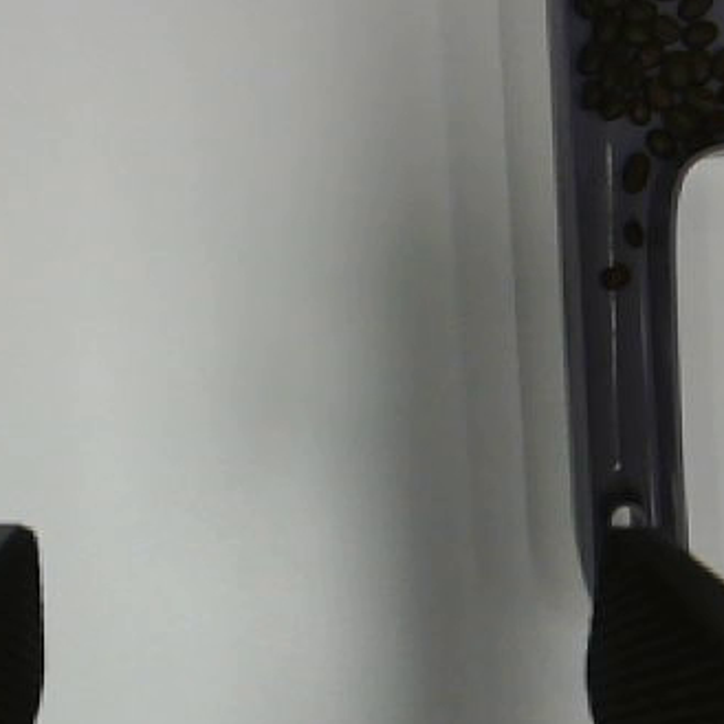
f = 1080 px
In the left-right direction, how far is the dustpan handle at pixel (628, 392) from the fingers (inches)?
I'd say 3.9 in to the right.

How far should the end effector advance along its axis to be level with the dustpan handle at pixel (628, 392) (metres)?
The dustpan handle at pixel (628, 392): 0.209 m.

